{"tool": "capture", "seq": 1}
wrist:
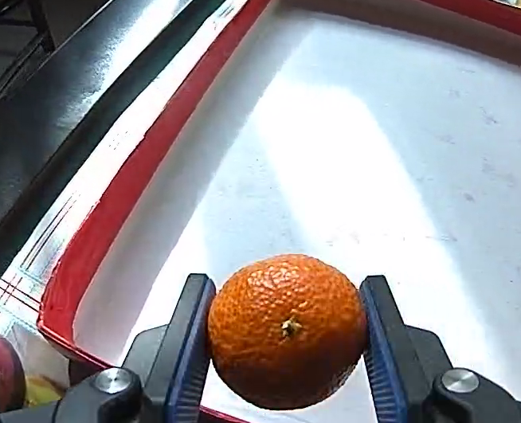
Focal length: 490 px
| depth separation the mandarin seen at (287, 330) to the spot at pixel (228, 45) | 7 inches. |
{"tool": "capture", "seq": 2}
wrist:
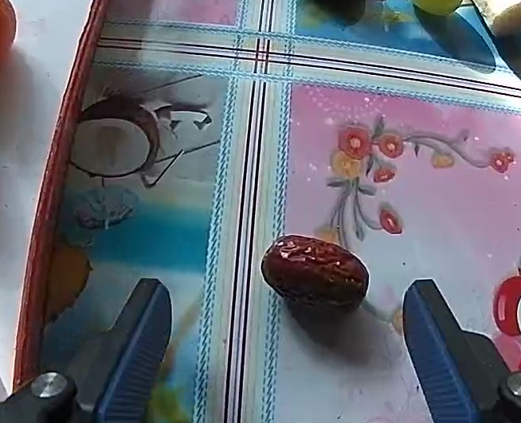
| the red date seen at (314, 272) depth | 5 inches. |
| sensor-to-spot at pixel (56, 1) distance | 7 inches. |
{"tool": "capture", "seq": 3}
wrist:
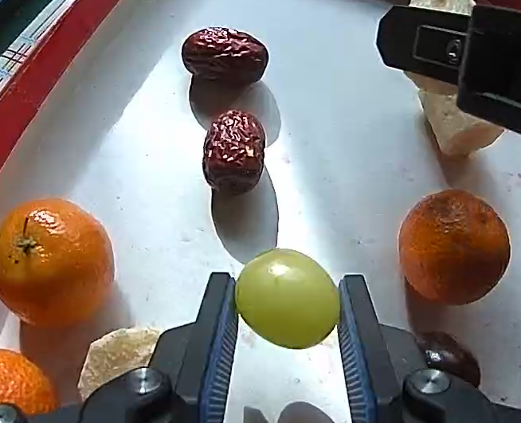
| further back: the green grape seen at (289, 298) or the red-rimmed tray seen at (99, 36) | The red-rimmed tray. |
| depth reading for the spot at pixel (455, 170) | 7 inches. |
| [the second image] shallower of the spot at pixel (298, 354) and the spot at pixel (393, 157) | The spot at pixel (298, 354). |
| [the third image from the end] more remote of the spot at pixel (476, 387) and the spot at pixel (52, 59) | The spot at pixel (52, 59). |
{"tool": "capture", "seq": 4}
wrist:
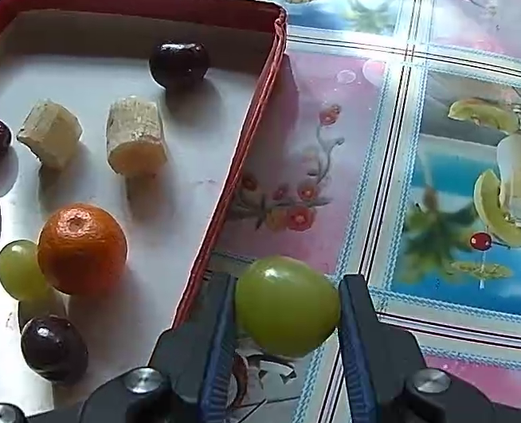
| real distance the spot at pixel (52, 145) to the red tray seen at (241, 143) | 4 inches. |
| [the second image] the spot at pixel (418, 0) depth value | 7 inches. |
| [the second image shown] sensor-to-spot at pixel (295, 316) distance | 6 inches. |
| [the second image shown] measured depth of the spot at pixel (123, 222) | 6 inches. |
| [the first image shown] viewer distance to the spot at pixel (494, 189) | 9 inches. |
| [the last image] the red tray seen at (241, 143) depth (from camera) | 8 inches. |
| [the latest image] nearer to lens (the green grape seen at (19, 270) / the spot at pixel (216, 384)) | The spot at pixel (216, 384). |
